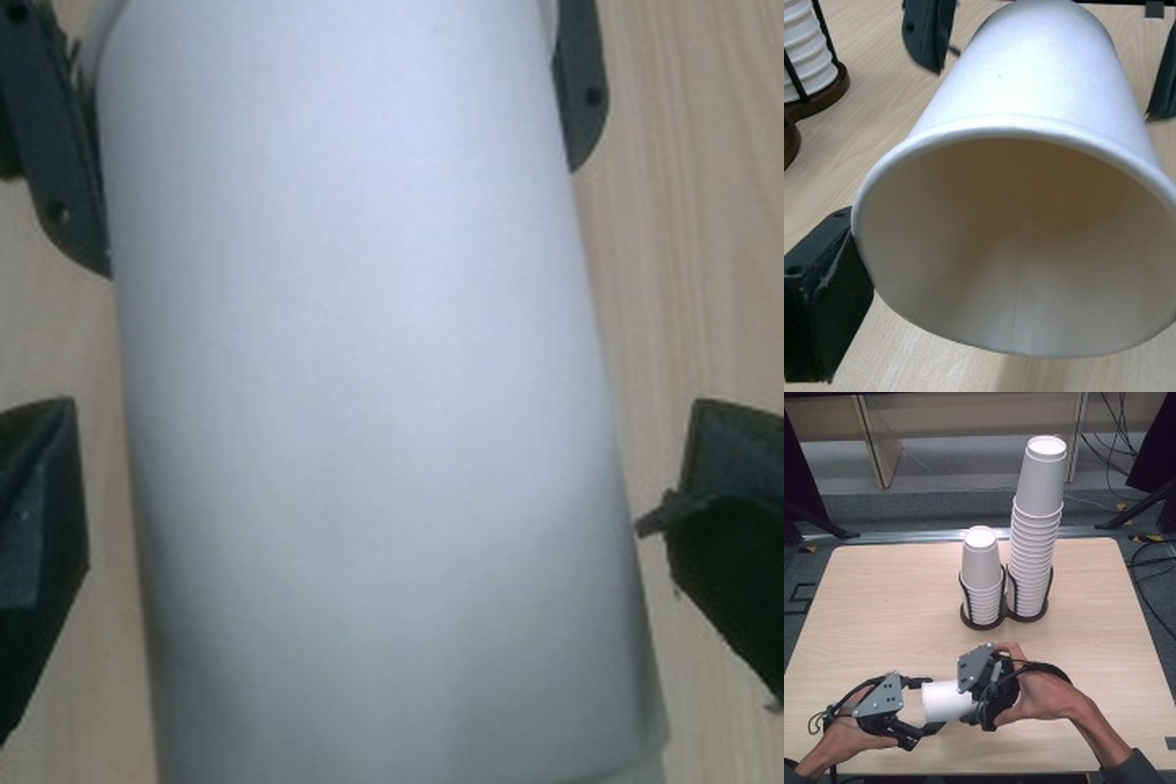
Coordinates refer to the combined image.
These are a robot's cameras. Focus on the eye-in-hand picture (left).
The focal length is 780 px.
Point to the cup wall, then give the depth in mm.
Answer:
(357,401), 71 mm

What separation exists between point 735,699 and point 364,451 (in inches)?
7.53

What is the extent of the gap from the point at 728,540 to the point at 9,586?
72mm

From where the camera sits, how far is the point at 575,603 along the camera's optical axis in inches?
2.88

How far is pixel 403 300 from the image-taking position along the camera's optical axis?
73mm

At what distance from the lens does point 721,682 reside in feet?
0.716

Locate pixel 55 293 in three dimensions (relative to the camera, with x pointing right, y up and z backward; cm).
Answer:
(-9.4, 2.8, -20.7)

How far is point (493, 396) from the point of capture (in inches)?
2.87

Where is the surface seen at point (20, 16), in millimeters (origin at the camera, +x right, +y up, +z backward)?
(-53, 53, -103)

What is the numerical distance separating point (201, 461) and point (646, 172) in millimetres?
235

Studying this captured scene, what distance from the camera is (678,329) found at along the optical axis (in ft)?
0.826

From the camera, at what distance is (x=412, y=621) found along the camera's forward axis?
6.8 centimetres

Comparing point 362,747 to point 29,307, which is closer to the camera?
point 362,747

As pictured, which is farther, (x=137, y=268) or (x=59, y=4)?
(x=59, y=4)

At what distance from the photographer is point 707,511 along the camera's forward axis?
87mm

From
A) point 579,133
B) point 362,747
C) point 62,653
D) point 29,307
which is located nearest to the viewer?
point 362,747

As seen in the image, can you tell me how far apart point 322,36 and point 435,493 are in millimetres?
47

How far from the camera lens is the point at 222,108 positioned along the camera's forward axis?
78 mm
